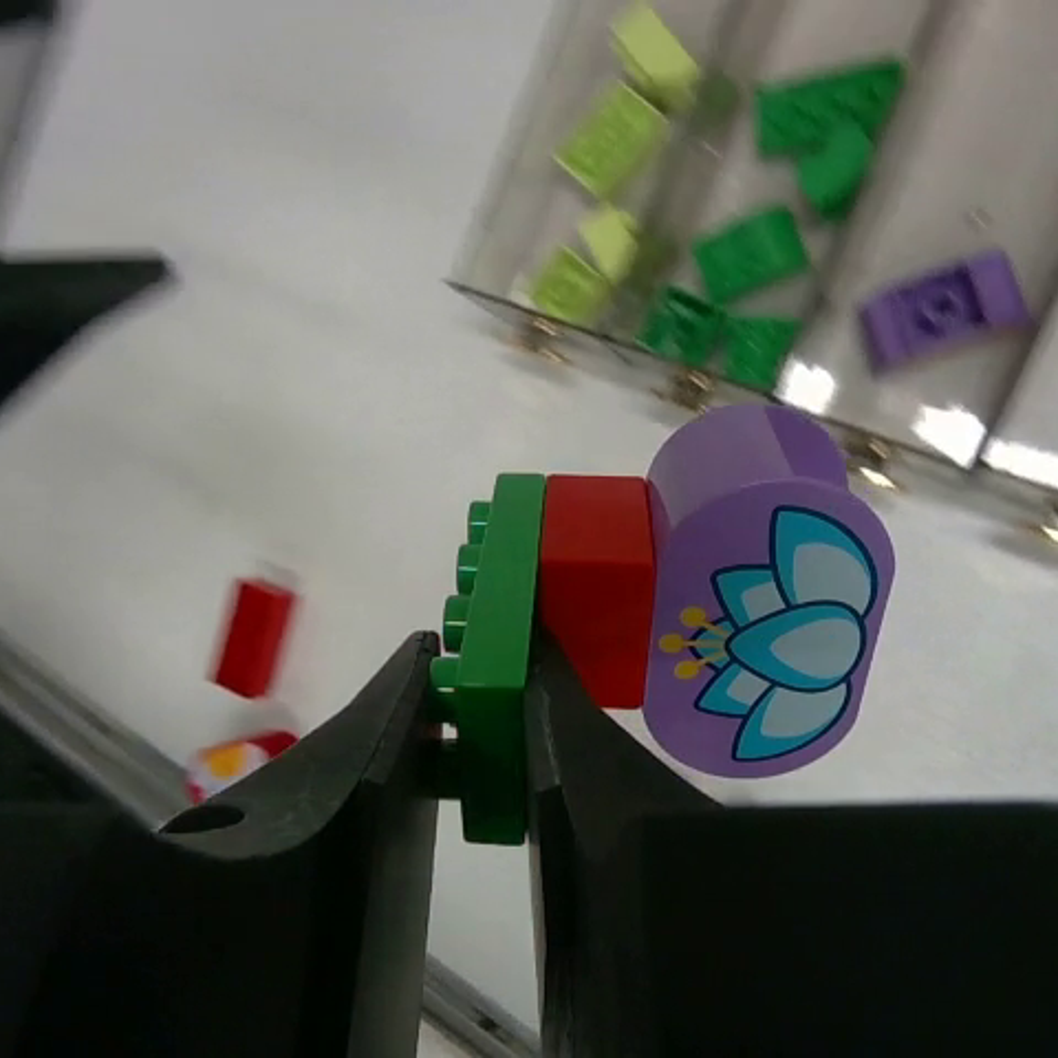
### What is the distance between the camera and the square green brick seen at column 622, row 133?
The depth is 41.8 cm.

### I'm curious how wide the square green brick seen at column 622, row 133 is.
4.7 cm

